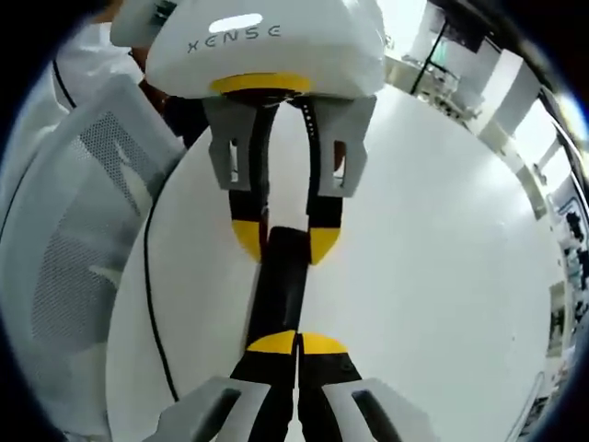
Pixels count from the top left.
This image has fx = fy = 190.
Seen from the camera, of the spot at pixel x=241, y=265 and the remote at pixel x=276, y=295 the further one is the spot at pixel x=241, y=265.
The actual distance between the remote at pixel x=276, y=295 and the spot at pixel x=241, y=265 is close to 4 cm.
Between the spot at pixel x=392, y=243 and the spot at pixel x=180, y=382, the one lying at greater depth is the spot at pixel x=392, y=243.
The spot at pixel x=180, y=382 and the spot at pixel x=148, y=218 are 17 cm apart.
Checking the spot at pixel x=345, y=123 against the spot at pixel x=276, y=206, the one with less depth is the spot at pixel x=345, y=123.
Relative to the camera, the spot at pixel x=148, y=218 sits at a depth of 17 cm.
